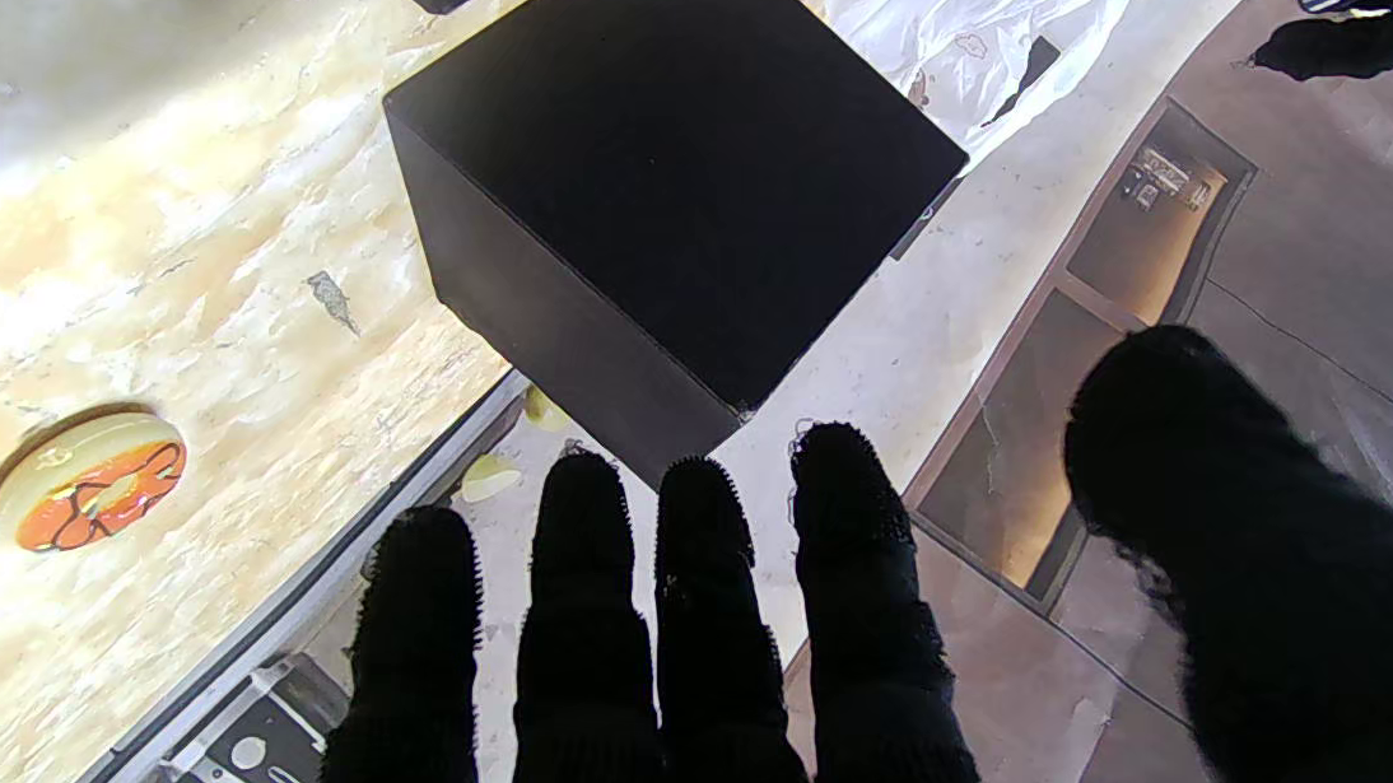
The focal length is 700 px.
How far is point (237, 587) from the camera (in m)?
0.391
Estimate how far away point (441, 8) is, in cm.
15.2
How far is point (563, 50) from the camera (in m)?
0.222
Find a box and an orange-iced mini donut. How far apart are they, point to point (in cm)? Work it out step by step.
Box: at (672, 178), depth: about 22.2 cm
Orange-iced mini donut: at (93, 478), depth: about 19.6 cm
Offset in the image plane: about 18.8 cm
Depth offset = 22.2 - 19.6 = 2.6 cm
Straight-line distance = sqrt(offset in the image plane^2 + depth offset^2) = sqrt(18.8^2 + 2.6^2) = 19.0 cm
